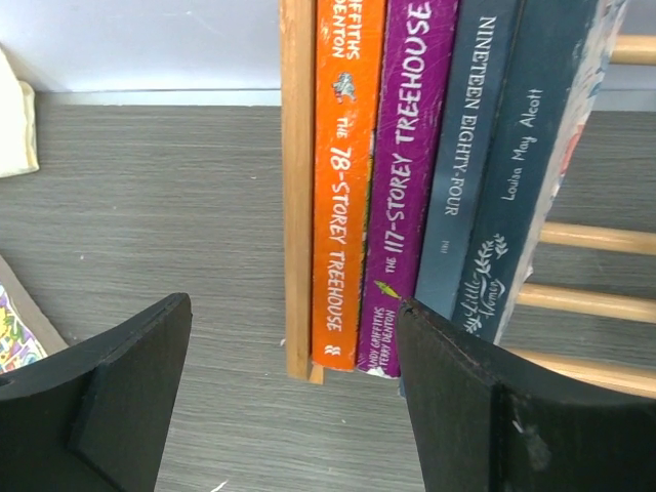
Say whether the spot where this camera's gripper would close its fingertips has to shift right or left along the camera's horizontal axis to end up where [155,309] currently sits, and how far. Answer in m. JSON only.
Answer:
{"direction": "left", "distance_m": 0.037}

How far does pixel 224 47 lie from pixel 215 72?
0.04 m

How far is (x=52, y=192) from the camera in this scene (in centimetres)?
40.8

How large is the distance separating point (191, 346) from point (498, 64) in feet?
1.01

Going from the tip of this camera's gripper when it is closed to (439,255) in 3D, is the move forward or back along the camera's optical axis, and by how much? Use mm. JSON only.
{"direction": "forward", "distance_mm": 27}

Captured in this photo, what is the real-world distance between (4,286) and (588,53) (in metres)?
0.43

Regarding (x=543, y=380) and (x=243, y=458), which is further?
(x=243, y=458)

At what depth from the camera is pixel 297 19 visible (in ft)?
0.48

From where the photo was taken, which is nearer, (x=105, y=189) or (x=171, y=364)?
(x=171, y=364)

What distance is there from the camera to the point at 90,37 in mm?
369

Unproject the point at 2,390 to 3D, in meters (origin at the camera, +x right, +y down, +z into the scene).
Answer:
(-0.051, 0.023, 0.066)

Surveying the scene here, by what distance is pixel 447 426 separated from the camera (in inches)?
3.94

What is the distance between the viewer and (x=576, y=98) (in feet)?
0.54

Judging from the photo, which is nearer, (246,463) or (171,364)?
(171,364)

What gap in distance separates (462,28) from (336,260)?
101 millimetres

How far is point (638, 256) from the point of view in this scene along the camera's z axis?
0.34 metres

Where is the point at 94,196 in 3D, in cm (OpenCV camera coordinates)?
(-22.0, -4.7, 40.3)

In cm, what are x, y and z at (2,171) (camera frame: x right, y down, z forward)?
(-31.1, -7.1, 40.1)

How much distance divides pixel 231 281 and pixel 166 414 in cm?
25.0

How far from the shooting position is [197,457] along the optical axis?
13.27 inches

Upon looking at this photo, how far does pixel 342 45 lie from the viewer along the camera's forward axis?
151 millimetres

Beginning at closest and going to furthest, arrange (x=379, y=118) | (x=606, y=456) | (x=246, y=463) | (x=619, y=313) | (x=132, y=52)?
1. (x=606, y=456)
2. (x=379, y=118)
3. (x=619, y=313)
4. (x=246, y=463)
5. (x=132, y=52)

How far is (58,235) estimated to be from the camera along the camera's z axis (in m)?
0.40

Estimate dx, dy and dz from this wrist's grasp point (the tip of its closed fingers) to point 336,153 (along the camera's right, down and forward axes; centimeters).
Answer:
(1.6, -5.6, 2.3)

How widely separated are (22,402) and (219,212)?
0.34m

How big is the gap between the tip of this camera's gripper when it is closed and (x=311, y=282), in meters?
0.06

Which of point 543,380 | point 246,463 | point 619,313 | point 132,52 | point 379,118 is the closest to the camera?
point 543,380
